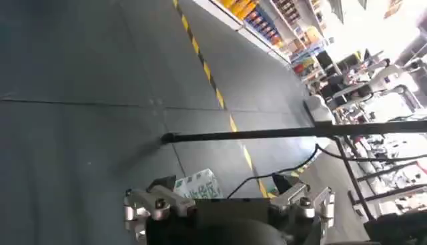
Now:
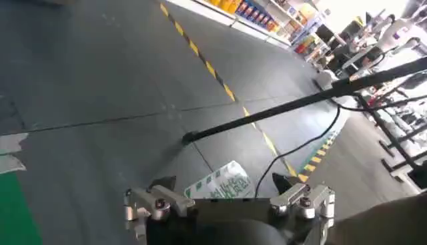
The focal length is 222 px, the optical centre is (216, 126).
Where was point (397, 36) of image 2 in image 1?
[388, 80]
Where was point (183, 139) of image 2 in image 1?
[162, 138]
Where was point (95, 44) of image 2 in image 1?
[94, 20]
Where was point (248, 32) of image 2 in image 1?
[252, 41]
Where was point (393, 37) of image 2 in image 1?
[384, 80]
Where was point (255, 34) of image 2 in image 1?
[259, 45]
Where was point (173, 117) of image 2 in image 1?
[158, 113]
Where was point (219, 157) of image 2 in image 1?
[195, 163]
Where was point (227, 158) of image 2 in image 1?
[203, 166]
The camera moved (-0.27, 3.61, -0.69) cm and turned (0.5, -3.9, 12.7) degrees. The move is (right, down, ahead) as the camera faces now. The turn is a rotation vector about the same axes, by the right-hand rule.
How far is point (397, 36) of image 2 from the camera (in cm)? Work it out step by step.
Same point in image 1: (388, 80)
Lens distortion: small
Without the rotation = (388, 80) rotated by (-0.5, 3.9, -12.7) degrees = (398, 39)
Shift in y = 39 - 36 = 3 px, too small to triangulate
Estimated depth ≈ 276.0 cm
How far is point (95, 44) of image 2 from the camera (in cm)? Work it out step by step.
Same point in image 1: (94, 20)
Lens distortion: small
Without the rotation = (94, 20) rotated by (-0.5, 3.9, -12.7) degrees = (94, 53)
Shift in y = 53 - 44 = 9 px, too small to triangulate
Estimated depth ≈ 81.7 cm
